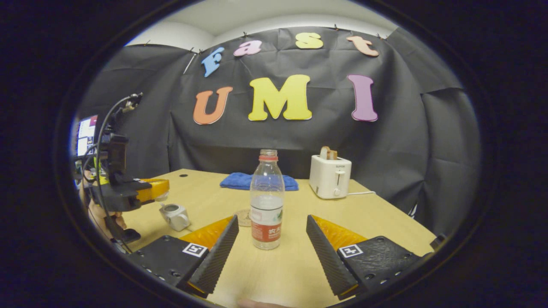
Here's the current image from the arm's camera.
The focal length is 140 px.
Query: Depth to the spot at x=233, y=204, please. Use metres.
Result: approximately 0.437 m
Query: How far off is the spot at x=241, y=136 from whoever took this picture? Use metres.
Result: approximately 0.790 m
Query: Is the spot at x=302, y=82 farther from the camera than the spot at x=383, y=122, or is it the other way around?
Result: the spot at x=302, y=82
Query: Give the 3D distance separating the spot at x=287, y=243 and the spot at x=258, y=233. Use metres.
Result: approximately 0.086 m
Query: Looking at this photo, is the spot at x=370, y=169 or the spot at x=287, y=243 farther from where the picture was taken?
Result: the spot at x=370, y=169
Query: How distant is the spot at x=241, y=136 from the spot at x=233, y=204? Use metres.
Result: approximately 0.482 m
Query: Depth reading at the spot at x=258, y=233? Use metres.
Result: approximately 0.220 m
